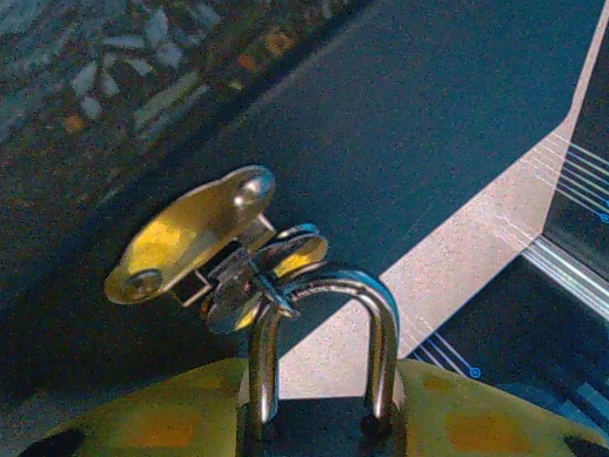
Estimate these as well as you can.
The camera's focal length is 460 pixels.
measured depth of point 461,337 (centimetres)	83.5
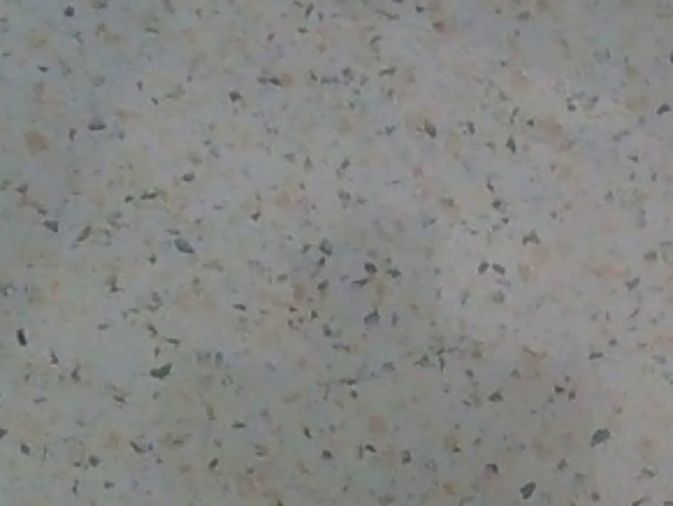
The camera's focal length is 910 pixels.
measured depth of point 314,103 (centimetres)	18.8
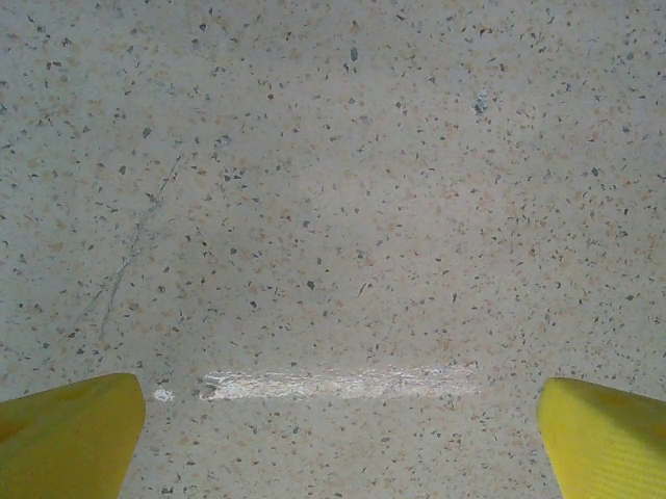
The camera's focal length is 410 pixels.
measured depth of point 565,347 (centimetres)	21.9
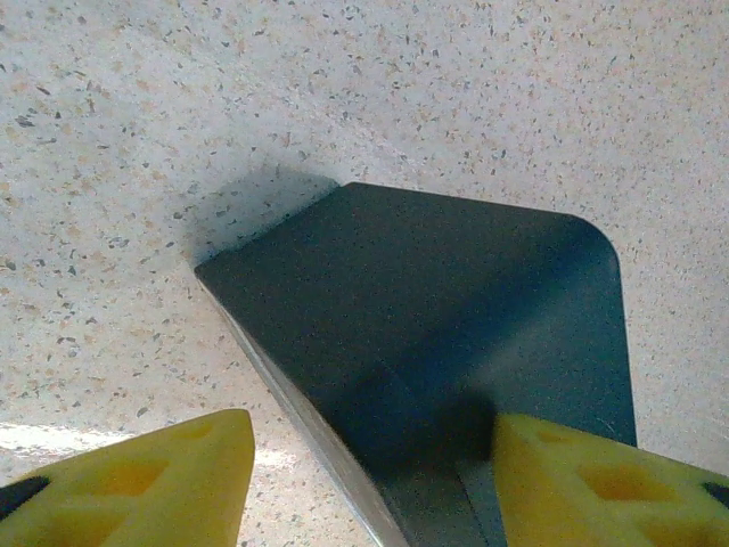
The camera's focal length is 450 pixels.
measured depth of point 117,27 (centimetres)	14.4
